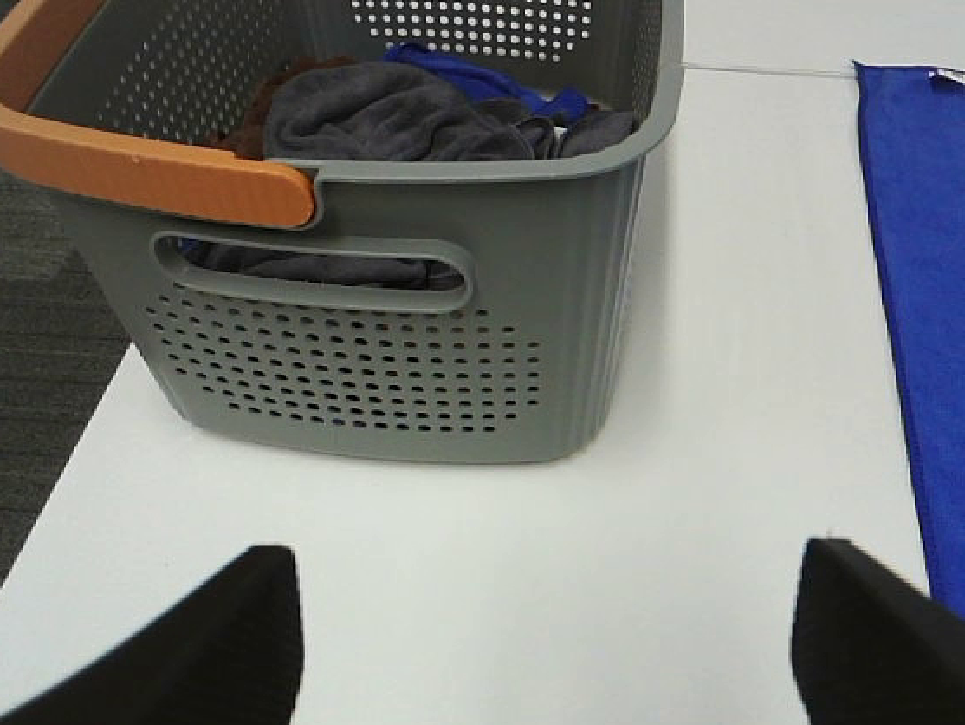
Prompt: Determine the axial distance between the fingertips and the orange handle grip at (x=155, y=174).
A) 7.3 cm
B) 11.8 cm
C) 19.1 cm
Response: C

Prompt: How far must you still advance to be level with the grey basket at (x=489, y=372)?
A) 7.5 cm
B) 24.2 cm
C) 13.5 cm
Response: B

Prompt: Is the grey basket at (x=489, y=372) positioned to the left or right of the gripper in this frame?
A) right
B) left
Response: B

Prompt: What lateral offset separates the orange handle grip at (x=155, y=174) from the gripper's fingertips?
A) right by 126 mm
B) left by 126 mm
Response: B

